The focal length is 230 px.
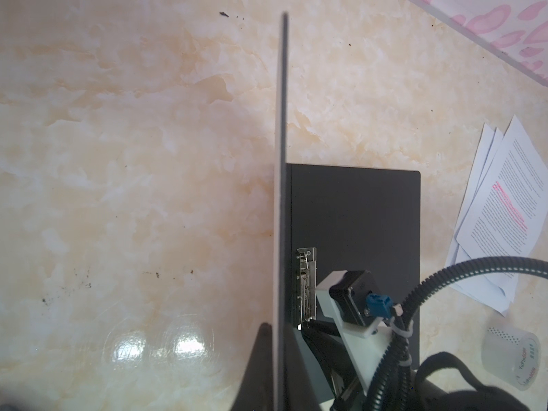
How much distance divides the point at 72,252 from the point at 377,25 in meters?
0.471

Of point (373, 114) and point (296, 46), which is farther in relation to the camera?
point (373, 114)

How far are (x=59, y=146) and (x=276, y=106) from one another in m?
0.224

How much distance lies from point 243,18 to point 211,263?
10.67 inches

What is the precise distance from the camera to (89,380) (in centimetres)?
22.5

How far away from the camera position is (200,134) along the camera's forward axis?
257 millimetres

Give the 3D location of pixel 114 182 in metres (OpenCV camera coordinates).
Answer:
(-0.159, -0.022, 0.229)

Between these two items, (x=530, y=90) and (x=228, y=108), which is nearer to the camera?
(x=228, y=108)

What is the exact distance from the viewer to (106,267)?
22.8 cm

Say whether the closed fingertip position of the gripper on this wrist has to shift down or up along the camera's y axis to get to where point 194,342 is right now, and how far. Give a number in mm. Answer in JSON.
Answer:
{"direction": "down", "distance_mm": 92}

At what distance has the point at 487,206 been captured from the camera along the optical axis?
444 mm

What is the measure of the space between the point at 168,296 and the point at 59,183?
144mm

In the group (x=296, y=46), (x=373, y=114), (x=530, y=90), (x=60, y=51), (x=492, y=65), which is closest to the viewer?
(x=60, y=51)

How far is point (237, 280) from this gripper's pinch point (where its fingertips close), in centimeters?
18.8

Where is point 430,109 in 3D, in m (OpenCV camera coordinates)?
(0.263, -0.151, 0.386)

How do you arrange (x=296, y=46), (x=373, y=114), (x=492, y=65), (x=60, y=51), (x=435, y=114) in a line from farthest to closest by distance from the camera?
(x=492, y=65), (x=435, y=114), (x=373, y=114), (x=296, y=46), (x=60, y=51)

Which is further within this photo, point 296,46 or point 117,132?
point 296,46

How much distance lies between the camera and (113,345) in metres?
0.231

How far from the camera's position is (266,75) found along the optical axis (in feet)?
0.930

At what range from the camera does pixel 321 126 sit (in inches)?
12.26

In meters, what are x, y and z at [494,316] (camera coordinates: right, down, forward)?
(0.441, 0.208, 0.460)

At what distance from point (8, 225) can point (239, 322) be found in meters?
0.235

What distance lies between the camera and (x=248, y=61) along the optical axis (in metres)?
0.275

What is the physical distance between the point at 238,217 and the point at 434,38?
43.2cm

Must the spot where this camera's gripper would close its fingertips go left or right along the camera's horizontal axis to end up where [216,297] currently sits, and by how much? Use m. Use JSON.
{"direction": "left", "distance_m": 0.066}

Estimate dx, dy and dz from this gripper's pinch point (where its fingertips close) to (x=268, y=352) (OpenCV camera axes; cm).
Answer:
(-0.1, -0.6, -2.0)

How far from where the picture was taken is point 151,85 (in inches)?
9.44
